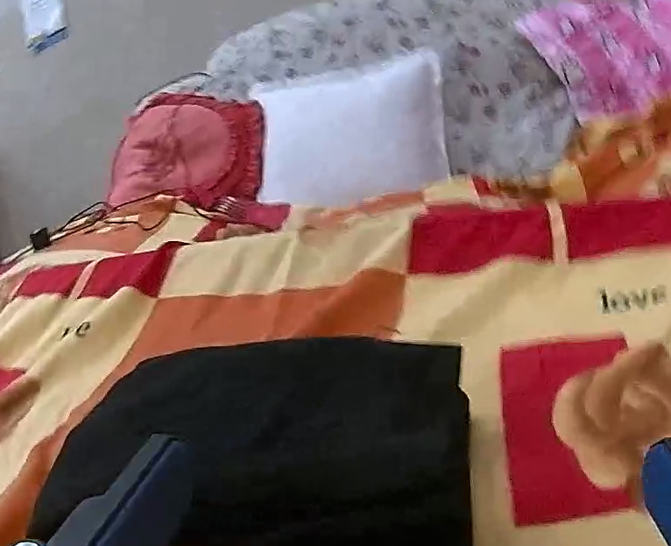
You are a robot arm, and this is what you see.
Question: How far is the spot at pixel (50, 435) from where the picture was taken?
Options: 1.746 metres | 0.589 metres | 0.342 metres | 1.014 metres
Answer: 0.342 metres

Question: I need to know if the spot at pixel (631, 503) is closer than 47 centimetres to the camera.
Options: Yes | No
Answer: Yes

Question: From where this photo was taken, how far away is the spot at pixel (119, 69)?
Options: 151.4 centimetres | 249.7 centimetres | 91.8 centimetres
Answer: 151.4 centimetres

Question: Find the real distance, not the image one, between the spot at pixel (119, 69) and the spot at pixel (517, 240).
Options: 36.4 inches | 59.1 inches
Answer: 59.1 inches

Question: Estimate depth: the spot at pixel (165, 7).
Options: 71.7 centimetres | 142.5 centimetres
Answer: 142.5 centimetres

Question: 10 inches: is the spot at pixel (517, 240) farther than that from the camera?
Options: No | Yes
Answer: Yes

